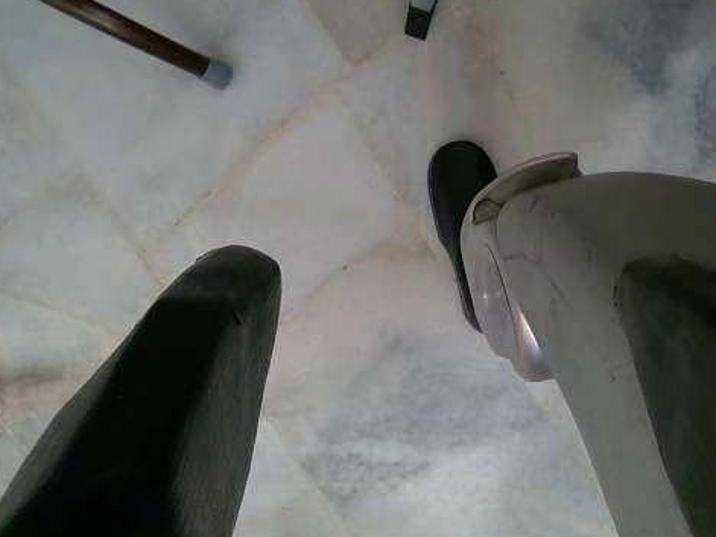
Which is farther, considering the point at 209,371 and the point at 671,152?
the point at 671,152

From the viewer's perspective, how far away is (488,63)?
0.582 metres

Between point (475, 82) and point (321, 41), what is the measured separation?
156mm

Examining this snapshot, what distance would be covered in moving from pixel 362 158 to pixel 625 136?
265 millimetres

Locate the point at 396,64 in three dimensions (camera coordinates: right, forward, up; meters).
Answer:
(0.037, 0.590, 0.201)

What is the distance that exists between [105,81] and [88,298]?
22.6 centimetres

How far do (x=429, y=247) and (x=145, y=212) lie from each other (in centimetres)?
29.4

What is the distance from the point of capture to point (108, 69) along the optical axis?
2.025ft

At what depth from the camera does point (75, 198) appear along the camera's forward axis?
0.647 m

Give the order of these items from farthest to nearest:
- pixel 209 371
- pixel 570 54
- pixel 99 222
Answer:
1. pixel 99 222
2. pixel 570 54
3. pixel 209 371

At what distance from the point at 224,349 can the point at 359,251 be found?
558 millimetres

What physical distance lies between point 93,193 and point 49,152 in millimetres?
60

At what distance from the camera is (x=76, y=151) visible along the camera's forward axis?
63.7 cm

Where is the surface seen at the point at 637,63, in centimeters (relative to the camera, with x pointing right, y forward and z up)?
(27.6, 57.0, 20.2)

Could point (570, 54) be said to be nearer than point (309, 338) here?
Yes

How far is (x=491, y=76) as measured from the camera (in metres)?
0.584

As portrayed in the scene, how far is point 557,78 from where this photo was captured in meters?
0.579

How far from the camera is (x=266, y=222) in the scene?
0.632m

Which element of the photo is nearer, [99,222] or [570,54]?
[570,54]

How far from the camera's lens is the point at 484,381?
0.637 m

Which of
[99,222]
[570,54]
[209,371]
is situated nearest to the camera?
[209,371]

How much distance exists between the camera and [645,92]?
574mm

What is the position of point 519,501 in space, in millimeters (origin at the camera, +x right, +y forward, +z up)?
(174, 656, -250)
